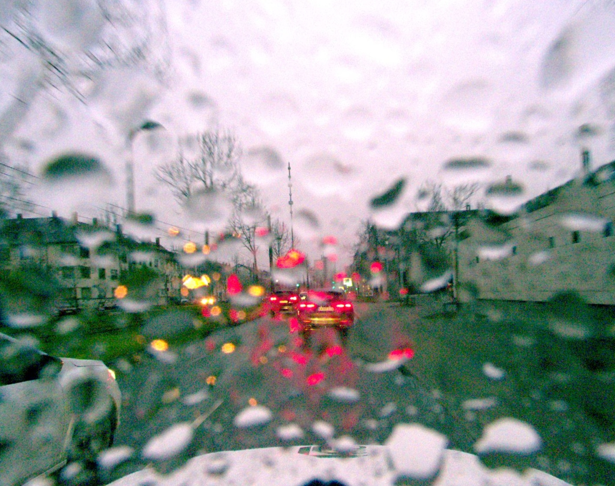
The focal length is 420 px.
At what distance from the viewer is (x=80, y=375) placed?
10.4 ft

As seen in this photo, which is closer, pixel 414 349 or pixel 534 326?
pixel 414 349

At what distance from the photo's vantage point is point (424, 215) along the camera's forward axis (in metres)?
19.7

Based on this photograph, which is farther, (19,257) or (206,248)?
(19,257)

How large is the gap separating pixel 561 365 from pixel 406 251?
84.3 feet

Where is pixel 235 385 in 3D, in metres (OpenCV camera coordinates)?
(-1.19, 2.36, 6.82)

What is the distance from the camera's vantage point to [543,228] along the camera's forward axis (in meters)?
23.8

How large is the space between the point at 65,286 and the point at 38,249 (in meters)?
6.65

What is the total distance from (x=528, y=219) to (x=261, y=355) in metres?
22.1

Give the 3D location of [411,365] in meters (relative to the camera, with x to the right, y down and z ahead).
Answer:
(2.03, 2.34, 7.79)

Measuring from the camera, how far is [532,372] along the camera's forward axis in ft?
20.6

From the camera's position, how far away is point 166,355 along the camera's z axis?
33.6ft

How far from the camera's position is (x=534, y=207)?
2564 cm

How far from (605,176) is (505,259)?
701 inches

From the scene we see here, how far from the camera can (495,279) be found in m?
30.8

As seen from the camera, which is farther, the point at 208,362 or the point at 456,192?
the point at 456,192

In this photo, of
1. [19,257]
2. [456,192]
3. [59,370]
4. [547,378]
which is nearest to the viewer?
[59,370]

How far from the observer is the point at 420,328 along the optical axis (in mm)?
14105

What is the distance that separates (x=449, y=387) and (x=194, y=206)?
16.0m

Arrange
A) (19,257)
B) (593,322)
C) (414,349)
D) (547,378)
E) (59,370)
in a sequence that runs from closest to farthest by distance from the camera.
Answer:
1. (59,370)
2. (547,378)
3. (414,349)
4. (593,322)
5. (19,257)

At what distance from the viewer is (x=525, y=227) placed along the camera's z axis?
26009 mm

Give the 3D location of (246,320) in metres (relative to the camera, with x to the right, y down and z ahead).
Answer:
(-3.04, 3.94, 20.99)

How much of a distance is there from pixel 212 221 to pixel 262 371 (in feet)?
45.2
